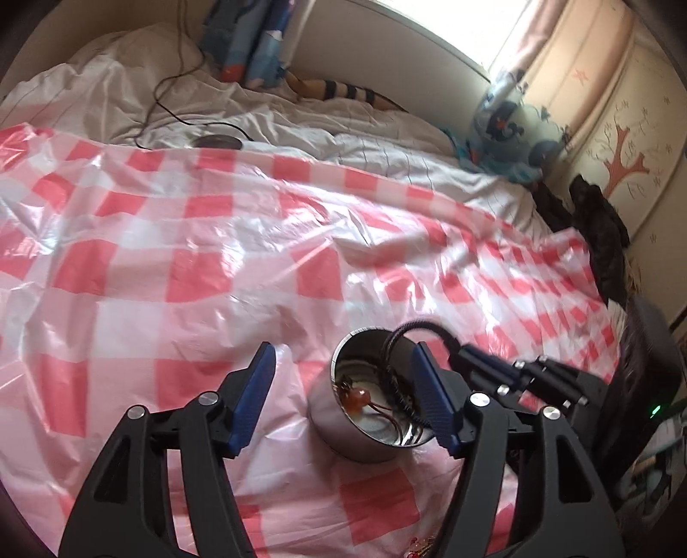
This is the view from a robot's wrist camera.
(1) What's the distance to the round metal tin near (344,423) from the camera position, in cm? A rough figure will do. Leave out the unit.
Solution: 14
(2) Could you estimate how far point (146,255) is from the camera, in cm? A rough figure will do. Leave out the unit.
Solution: 18
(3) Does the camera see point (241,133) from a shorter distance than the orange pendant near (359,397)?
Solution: No.
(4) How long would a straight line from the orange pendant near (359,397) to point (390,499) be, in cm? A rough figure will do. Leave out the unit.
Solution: 9
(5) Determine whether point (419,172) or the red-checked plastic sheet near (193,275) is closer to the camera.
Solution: red-checked plastic sheet near (193,275)
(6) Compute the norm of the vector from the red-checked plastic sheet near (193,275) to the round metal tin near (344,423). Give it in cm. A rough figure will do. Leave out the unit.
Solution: 16
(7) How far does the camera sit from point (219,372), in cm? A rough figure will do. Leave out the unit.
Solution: 16
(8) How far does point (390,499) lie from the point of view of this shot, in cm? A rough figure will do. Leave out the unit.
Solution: 14
